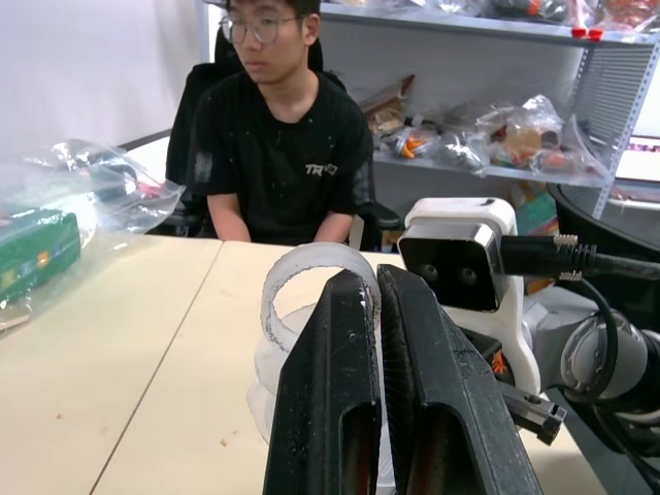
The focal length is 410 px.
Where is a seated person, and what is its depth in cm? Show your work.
Location: (273, 124)
Endpoints: (194, 122), (365, 122)
Size in the image = 365 - 194 = 171 px
Real size ≈ 38.1 cm
Depth = focal length × real size / size in the image = 410 × 38.1 / 171 = 91.4 cm
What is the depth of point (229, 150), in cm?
89.7
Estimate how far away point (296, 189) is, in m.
0.92
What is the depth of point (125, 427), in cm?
31.0
